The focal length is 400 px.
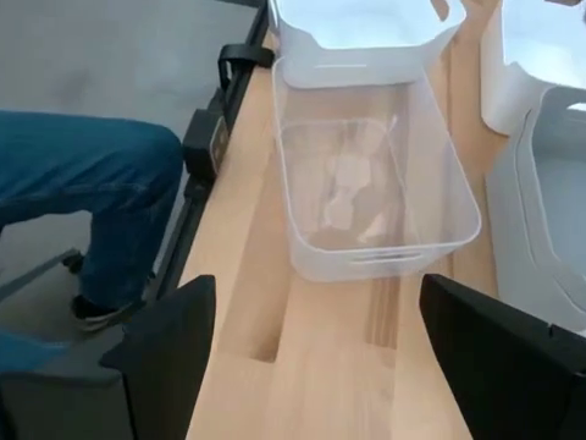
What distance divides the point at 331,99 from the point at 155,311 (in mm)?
397

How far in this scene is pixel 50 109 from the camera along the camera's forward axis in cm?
139.6

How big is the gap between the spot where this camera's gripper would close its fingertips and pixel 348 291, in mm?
231

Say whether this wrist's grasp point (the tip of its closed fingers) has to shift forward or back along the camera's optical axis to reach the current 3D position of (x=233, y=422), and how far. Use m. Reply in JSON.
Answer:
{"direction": "forward", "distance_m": 0.168}

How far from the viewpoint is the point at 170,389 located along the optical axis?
0.073 m

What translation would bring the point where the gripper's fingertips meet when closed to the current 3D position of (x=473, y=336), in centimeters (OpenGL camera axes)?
(3.0, -0.5, 2.6)

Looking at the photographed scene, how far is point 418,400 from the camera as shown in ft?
0.974

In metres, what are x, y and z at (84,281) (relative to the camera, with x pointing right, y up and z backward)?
(-0.474, -0.140, -0.883)

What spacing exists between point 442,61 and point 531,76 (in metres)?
0.140

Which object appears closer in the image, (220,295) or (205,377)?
(205,377)

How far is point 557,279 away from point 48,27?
198.1 centimetres

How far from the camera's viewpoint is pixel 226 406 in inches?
11.09

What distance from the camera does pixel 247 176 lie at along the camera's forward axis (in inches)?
14.96

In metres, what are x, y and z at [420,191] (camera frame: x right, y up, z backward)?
(0.124, 0.028, -0.392)

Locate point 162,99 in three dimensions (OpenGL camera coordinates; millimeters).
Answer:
(-487, 449, -1464)

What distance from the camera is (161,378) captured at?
2.72 inches

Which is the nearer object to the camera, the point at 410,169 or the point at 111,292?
the point at 410,169

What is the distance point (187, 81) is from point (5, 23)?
0.832 m

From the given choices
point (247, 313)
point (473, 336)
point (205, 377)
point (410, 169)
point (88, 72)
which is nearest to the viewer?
point (473, 336)

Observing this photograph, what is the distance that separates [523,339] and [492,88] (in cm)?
41.7

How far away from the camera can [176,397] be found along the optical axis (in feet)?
0.252

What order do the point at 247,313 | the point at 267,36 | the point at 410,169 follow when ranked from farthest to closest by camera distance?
the point at 267,36 → the point at 410,169 → the point at 247,313

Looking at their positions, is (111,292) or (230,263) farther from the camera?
(111,292)

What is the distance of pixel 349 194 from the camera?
38.1cm

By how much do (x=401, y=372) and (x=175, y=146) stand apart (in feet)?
1.742

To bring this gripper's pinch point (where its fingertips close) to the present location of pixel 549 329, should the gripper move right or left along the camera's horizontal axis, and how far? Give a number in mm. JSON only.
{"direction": "right", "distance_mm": 40}

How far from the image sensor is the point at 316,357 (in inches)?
11.99
